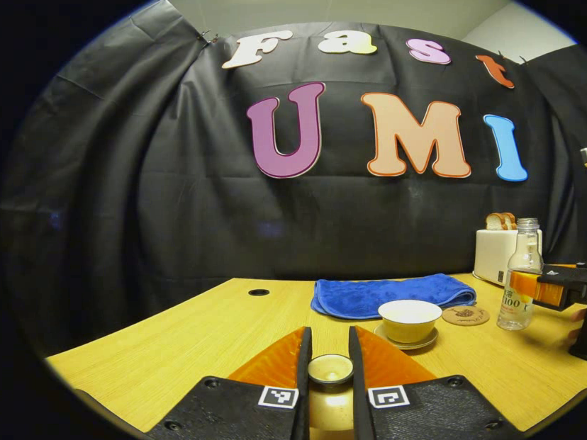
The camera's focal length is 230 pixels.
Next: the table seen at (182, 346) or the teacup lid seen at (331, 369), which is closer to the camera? the teacup lid
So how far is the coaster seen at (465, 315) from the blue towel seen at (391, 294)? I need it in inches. 6.0 in
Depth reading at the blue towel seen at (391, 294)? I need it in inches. 15.0 in
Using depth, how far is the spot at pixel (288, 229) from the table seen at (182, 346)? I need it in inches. 18.1 in
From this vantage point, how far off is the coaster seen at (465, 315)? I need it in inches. 10.6 in
